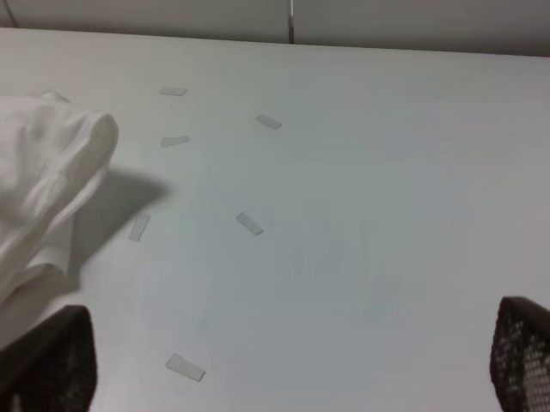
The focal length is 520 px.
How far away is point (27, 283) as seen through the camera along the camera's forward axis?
0.40m

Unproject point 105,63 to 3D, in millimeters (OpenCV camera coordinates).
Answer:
(-206, -173, 634)

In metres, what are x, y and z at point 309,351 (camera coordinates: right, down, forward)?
(0.022, 0.098, 0.354)

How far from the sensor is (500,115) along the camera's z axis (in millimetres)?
560

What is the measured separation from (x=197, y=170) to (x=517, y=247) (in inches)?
11.05

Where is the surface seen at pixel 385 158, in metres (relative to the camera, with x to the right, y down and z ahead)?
(0.104, -0.046, 0.502)

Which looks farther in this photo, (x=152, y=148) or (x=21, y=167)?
(x=152, y=148)

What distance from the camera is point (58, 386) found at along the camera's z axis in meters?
0.10

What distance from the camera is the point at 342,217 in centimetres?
44.3

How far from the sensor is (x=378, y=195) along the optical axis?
46.2cm

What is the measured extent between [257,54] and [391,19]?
0.17 meters

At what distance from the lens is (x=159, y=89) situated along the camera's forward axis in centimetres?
59.5

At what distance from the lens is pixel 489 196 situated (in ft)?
1.51

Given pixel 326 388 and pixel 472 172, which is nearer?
pixel 326 388

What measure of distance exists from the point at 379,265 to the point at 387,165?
0.12m

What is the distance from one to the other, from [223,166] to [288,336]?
18.9 cm

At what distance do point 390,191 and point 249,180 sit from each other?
0.414 ft

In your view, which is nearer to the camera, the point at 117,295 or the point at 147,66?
the point at 117,295

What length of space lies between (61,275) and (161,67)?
321 millimetres

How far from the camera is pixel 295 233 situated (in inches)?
16.91

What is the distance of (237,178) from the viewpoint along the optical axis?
47.6 centimetres
